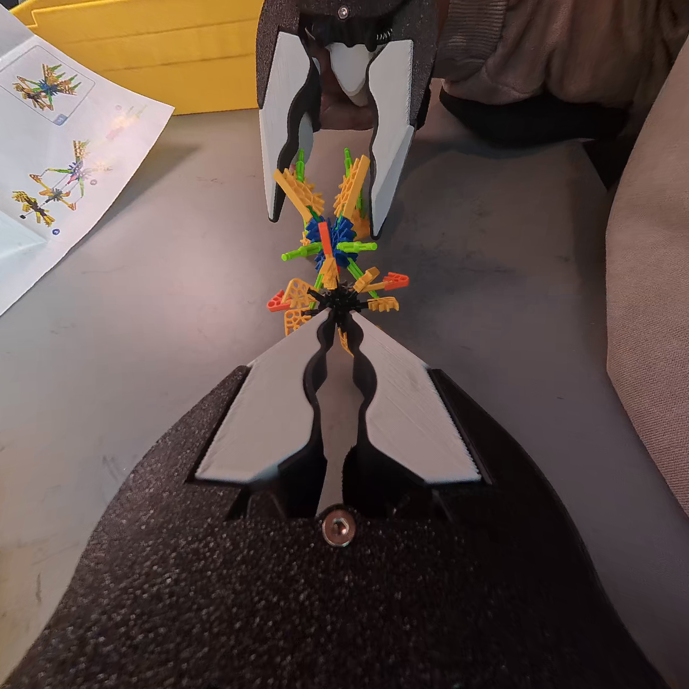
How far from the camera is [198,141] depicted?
0.34m

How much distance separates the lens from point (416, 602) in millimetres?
43

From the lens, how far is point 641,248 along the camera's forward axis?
0.16m

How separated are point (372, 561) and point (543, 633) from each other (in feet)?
0.08

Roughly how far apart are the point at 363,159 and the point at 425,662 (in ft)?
0.69

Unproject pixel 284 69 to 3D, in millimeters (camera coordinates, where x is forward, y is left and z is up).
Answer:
(175, 36, 166)

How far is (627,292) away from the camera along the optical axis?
0.16m

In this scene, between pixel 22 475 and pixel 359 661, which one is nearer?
pixel 359 661

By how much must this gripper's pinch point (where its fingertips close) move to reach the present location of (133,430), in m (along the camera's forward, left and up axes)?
(0.028, 0.132, -0.068)

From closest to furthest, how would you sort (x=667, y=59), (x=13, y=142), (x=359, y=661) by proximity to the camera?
(x=359, y=661), (x=667, y=59), (x=13, y=142)

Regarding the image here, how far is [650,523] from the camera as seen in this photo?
0.432ft

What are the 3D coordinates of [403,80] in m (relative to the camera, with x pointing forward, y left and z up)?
(0.164, -0.034, 0.150)

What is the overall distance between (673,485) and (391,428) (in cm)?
16.1

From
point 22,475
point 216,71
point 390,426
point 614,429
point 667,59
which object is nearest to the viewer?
point 390,426

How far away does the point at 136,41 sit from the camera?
0.31 m

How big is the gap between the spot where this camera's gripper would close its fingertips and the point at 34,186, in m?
0.35

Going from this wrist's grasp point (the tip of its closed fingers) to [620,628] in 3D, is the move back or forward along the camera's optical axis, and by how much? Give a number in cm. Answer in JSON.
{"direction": "back", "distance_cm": 10.9}

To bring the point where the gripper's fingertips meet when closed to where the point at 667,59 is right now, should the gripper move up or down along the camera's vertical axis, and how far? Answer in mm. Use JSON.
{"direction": "up", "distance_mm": 203}

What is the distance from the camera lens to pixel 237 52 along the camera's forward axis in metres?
0.31

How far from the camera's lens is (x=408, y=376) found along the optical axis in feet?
0.31

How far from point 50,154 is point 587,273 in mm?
485

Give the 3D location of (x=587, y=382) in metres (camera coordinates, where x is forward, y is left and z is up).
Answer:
(0.164, -0.138, -0.021)

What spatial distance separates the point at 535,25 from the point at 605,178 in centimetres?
12.9

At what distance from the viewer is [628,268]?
0.16 m

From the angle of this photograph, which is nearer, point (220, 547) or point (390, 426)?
point (220, 547)

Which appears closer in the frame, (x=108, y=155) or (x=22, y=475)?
(x=22, y=475)

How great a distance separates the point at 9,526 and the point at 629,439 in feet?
1.11
